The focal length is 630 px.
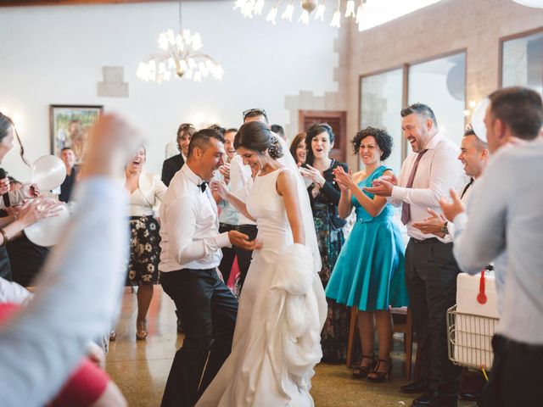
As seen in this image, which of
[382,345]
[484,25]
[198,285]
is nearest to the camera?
[198,285]

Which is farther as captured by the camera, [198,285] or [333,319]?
[333,319]

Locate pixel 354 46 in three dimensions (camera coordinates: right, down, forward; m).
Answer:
(1.46, -2.78, 11.05)

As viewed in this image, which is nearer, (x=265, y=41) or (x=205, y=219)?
(x=205, y=219)

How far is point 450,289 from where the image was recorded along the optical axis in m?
3.58

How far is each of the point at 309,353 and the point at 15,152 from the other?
28.6 ft

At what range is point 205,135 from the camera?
3.31m

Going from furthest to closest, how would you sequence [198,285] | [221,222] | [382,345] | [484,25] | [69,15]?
[69,15]
[484,25]
[221,222]
[382,345]
[198,285]

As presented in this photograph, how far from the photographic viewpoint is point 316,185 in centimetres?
464

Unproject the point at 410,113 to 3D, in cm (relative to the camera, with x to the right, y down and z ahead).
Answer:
(85, -55, 381)

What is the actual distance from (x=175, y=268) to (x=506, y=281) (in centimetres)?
193

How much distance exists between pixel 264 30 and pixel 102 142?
10.6 m

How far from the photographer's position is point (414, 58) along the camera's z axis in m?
9.35

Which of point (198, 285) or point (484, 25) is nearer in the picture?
point (198, 285)

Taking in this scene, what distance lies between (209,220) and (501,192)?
197 cm

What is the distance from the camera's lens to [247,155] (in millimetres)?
3451

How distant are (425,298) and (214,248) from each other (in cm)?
141

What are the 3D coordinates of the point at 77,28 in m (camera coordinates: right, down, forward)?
(-3.28, -2.96, 10.58)

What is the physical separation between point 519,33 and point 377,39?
3287mm

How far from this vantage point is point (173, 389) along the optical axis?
321cm

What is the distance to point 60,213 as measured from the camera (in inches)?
121

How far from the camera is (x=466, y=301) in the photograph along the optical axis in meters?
3.06

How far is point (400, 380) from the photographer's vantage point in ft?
14.1
